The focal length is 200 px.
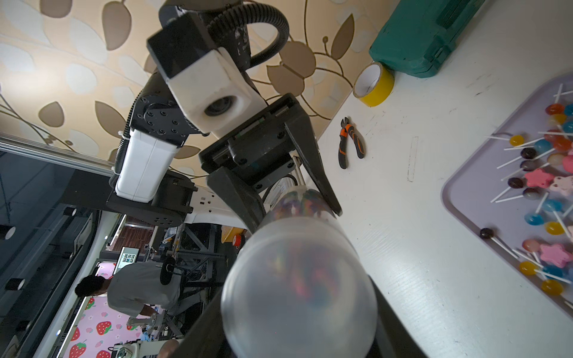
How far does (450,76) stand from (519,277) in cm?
31.6

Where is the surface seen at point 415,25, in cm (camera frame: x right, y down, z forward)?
(25.4, -28.6, 41.0)

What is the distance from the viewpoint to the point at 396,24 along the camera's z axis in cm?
45.0

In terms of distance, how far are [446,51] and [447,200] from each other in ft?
0.873

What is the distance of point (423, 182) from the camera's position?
0.365 m

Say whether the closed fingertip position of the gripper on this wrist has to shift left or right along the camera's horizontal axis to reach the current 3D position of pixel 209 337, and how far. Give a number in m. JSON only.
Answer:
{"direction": "left", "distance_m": 0.026}

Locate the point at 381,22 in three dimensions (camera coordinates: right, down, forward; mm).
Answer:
(260, -410, 578)

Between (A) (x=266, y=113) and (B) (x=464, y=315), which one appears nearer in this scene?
(A) (x=266, y=113)

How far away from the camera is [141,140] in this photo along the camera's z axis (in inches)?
9.95

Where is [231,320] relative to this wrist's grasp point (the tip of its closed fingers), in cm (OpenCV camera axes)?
(-2.1, -0.4, -2.6)

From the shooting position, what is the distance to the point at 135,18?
483 millimetres

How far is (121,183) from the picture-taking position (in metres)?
0.310

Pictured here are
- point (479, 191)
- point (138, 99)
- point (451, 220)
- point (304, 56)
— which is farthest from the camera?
point (304, 56)

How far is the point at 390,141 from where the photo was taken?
1.462 feet

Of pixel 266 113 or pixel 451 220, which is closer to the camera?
pixel 266 113

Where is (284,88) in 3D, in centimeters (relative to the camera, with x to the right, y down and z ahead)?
(-2.0, -25.9, 64.1)

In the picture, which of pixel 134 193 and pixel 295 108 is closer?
pixel 295 108

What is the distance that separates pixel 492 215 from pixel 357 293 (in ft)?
1.078

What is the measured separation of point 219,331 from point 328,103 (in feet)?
2.320

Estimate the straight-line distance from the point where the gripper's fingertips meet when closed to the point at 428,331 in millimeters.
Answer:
341

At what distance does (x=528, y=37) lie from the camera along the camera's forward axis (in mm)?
294

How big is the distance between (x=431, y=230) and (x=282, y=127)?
0.319 metres

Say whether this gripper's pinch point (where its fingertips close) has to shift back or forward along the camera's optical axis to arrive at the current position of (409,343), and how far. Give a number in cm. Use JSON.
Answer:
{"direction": "back", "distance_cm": 3.9}

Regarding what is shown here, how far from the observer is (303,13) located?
53.3cm

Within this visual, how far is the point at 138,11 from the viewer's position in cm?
47.6

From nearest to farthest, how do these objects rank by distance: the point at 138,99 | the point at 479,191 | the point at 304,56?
the point at 138,99 → the point at 479,191 → the point at 304,56

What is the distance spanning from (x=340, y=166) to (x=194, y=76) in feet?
1.572
